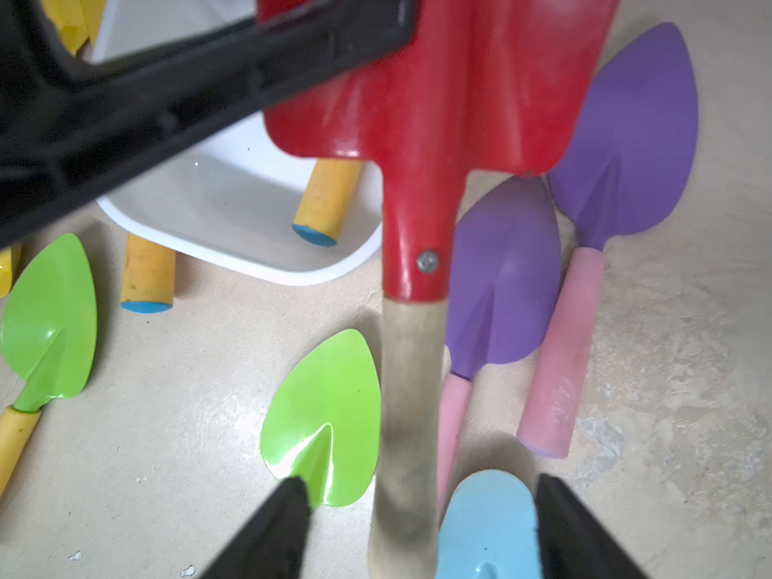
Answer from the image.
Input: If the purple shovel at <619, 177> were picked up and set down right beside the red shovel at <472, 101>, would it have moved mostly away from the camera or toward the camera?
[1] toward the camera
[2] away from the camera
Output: 1
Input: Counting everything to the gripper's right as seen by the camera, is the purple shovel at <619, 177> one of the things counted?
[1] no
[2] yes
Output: 2
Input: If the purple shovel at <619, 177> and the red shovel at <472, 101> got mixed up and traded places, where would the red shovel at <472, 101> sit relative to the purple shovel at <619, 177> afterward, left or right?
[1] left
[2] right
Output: 2
